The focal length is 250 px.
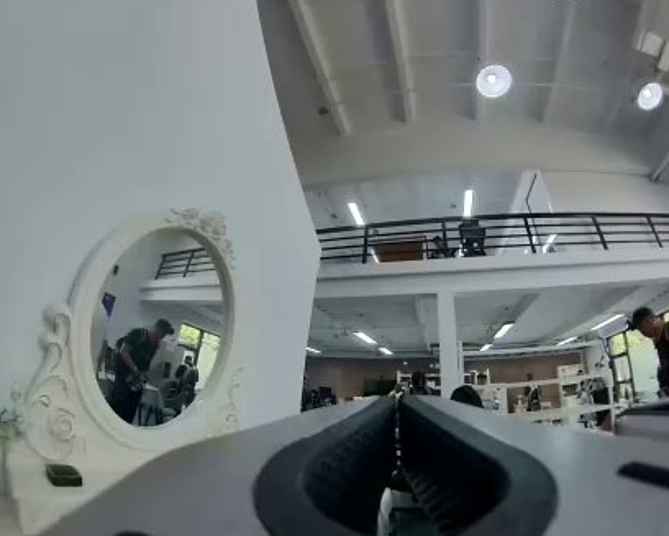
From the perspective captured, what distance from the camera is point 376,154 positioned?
483.8cm

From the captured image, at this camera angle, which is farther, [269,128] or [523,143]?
[523,143]

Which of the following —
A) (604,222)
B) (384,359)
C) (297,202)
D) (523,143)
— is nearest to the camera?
(297,202)

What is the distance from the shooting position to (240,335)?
0.928m

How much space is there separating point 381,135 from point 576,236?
4361 millimetres

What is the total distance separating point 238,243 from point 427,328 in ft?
15.320

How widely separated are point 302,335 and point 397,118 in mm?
4965

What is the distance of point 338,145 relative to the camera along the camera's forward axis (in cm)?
524.5

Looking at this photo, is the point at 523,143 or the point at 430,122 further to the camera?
the point at 430,122

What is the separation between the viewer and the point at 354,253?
409.8cm

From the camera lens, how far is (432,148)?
14.567ft

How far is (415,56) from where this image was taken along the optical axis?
137.46 inches

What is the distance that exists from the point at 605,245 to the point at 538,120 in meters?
3.022

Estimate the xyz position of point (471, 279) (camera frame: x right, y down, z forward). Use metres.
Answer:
(1.841, 0.156, 2.998)

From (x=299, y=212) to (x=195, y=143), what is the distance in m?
0.799

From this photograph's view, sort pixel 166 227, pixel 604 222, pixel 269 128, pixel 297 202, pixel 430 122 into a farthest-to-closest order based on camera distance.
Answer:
pixel 430 122 > pixel 604 222 > pixel 297 202 > pixel 269 128 > pixel 166 227

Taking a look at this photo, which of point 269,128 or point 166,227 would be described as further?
point 269,128

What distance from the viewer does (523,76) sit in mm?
3010

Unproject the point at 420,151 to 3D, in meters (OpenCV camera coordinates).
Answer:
(1.656, -2.390, 4.511)

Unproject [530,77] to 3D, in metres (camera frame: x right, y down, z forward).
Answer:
(3.404, -3.660, 2.982)

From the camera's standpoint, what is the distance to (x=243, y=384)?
35.74 inches

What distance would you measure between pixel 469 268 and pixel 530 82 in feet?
12.938

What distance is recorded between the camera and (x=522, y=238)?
320.2 cm
